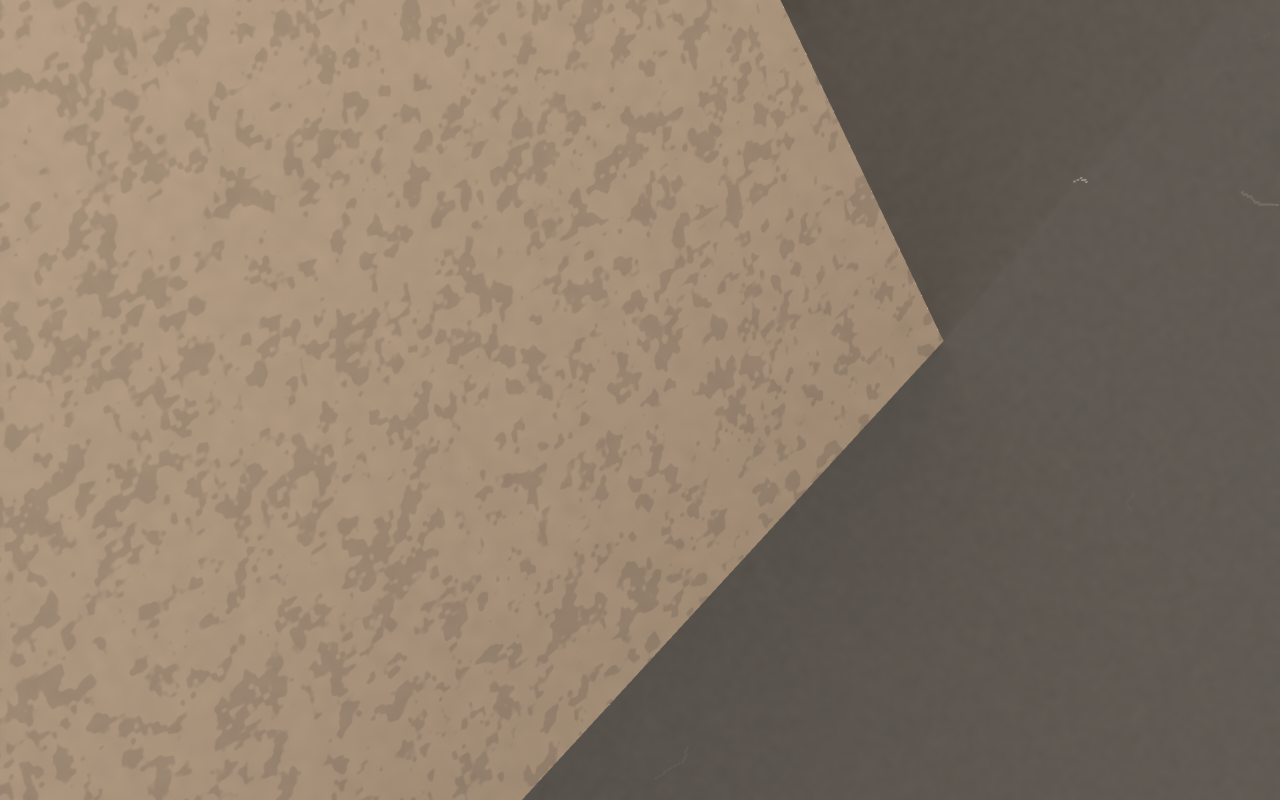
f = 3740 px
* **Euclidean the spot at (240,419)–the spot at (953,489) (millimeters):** 109
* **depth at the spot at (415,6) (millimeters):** 451
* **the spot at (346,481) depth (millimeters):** 464
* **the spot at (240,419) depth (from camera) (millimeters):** 450
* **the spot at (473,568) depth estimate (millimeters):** 483
